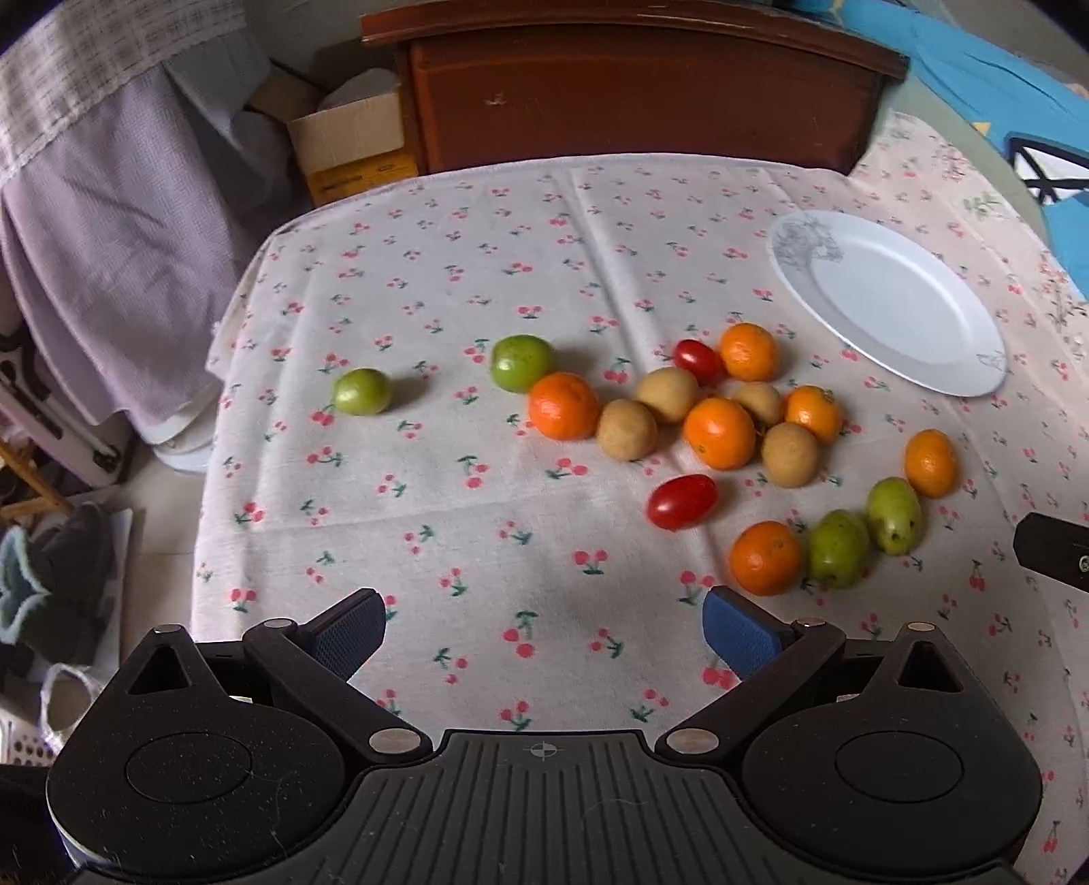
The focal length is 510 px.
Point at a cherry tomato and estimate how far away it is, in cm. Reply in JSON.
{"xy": [678, 502], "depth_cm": 20.3}
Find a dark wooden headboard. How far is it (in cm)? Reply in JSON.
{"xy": [501, 81], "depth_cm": 32.1}
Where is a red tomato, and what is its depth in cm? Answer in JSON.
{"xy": [693, 355], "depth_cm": 24.8}
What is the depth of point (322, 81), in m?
0.56
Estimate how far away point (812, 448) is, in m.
0.21
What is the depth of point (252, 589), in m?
0.20
